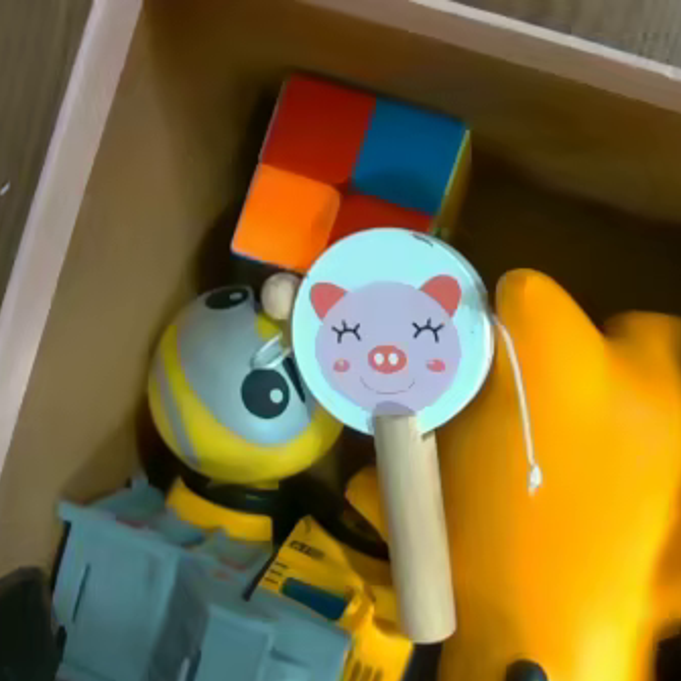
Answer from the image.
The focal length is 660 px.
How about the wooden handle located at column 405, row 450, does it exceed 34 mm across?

No

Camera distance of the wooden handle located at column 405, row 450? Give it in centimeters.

15.9 cm

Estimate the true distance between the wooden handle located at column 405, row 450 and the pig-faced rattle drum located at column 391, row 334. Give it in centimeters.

2.8 cm

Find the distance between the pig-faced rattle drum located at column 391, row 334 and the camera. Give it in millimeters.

157 mm

